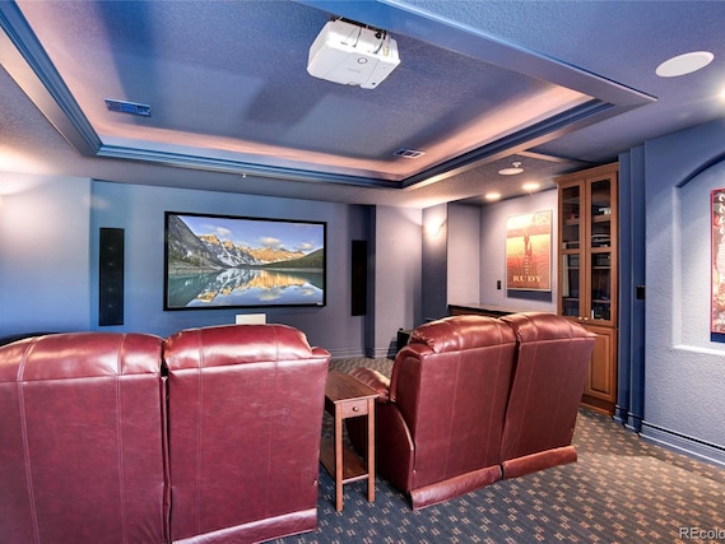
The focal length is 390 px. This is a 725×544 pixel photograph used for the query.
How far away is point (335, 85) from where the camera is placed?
2.72m

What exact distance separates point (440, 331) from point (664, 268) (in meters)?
2.26

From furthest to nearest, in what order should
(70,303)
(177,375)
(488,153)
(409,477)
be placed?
(70,303), (488,153), (409,477), (177,375)

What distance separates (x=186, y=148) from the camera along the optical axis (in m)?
3.86

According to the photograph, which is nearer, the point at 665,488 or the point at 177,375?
the point at 177,375

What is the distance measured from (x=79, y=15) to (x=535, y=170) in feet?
12.6

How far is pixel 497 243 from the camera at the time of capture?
18.7ft

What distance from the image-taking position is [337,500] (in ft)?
6.98

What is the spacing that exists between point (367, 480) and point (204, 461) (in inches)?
40.2

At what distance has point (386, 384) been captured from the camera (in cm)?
237

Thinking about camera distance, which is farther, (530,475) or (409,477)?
(530,475)

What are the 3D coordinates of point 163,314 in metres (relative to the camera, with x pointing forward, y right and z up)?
(4.88, -2.50, -0.53)

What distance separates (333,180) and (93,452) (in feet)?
11.7

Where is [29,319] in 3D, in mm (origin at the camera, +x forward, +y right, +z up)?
(4126, -3556, -503)

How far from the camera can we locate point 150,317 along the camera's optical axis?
482 centimetres

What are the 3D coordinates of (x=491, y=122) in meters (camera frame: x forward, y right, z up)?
(3.38, 1.09, 1.27)

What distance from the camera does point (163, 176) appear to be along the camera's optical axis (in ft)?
14.1

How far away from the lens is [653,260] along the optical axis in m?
3.20

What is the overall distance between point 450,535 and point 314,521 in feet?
2.20

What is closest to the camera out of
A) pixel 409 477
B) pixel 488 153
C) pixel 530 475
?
pixel 409 477

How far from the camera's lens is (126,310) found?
4.70 m

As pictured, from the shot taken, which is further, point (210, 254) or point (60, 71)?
point (210, 254)

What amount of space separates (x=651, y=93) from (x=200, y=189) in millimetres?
4568
